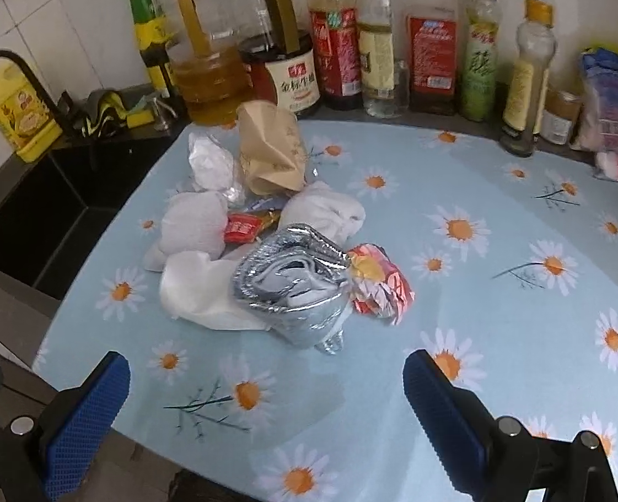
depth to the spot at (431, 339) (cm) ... 24.4
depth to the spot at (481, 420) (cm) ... 7.2
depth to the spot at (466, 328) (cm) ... 24.5
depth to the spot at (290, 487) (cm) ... 18.9
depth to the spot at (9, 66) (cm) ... 43.1
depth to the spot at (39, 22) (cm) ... 43.3
